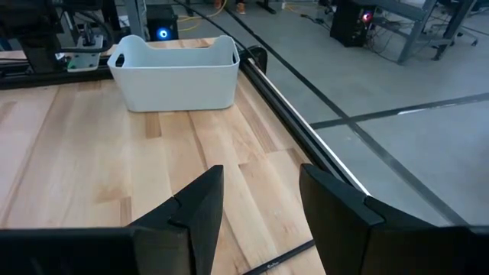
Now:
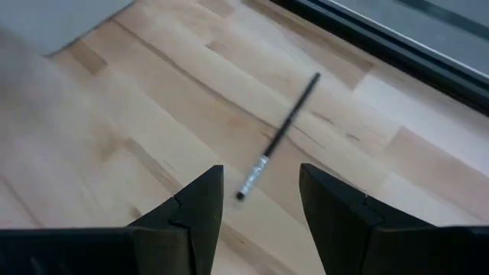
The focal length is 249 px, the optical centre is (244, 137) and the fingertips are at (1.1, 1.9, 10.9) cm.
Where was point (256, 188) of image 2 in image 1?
out of view
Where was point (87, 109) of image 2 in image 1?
[121, 159]
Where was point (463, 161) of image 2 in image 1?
out of view
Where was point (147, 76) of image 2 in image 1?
[179, 159]
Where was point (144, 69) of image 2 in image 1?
[181, 154]
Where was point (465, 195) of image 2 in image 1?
out of view
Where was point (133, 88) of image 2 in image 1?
[163, 163]
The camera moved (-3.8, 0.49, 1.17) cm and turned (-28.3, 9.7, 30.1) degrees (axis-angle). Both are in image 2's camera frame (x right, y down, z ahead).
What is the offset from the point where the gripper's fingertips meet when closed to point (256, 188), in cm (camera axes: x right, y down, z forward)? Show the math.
Same point in image 1: out of view, so can't triangulate
Depth by eye ≈ 23.1 cm
Right of the camera = (x - centre x) * depth / focal length = (256 - 244) * 23.1 / 249 = 1.1 cm
Down from the camera = (y - centre y) * depth / focal length = (188 - 137) * 23.1 / 249 = 4.7 cm
From the fingertips = (right, down, depth) - fingertips = (1.1, 4.7, 23.1) - (1.1, 1.9, 10.9) = (0.0, 2.8, 12.2) cm
If I closed now, would that point be between the fingertips? no
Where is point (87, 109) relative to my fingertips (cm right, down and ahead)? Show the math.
Same point in image 1: (121, 159)
Lens distortion: small
Without the rotation = (121, 159) rotated by (28.3, -9.7, -30.1) degrees = (61, 113)
Parallax in x = 61 - 87 = -26 px
Pixels from centre = 61 - 244 = -183 px
Depth = (focal length * move right - pixels from centre * move ahead) / parallax = (249 * (-3.8) - (-183) * 1.17) / (-26) = (-946.2 - (-214.11)) / (-26) = -732.09 / (-26) = 28.2 cm
Right of the camera ≈ -18.0 cm
Down from the camera ≈ -3.2 cm
From the fingertips = (right, down, depth) - fingertips = (-18.0, -3.2, 28.2) - (1.1, 1.9, 10.9) = (-19.1, -5.1, 17.3) cm
If I closed now, would that point be between the fingertips? no
